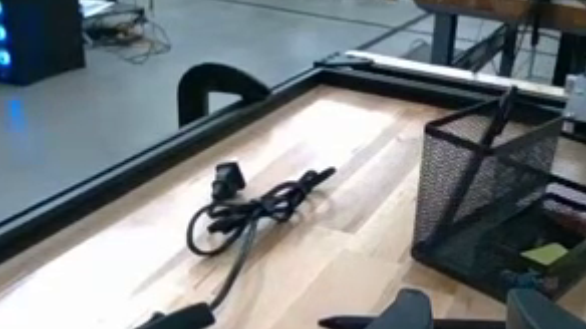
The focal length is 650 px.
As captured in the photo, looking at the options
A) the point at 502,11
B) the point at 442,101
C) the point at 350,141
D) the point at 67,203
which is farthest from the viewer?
the point at 502,11

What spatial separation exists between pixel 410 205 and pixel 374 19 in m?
3.769

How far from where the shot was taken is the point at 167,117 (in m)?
2.961

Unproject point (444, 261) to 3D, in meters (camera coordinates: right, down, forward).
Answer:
(0.103, 0.066, 0.432)

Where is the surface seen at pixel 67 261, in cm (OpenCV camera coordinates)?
(-14.2, 6.3, 44.7)

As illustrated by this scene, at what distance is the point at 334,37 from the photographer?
12.555 ft

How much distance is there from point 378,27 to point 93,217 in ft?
12.056

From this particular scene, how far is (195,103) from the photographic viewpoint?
2.396ft

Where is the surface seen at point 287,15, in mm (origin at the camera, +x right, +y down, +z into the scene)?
(-11, -958, 4344)

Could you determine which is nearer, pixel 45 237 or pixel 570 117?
pixel 45 237

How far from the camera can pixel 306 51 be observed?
11.580ft

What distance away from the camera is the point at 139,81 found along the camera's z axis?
11.265 ft

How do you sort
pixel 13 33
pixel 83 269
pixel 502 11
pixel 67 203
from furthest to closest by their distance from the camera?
pixel 13 33 → pixel 502 11 → pixel 67 203 → pixel 83 269

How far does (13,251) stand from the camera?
45.0cm

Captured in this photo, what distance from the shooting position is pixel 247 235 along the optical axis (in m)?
0.462

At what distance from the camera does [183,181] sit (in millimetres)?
556

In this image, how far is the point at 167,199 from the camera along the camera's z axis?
1.735 feet

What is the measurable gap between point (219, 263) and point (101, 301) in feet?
0.247

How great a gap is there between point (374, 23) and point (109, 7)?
1.510 meters

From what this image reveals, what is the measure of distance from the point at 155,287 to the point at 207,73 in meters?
0.342

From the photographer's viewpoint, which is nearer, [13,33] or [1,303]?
[1,303]

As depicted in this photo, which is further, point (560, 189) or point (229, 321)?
point (560, 189)

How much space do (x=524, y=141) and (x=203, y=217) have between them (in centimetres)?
23.9
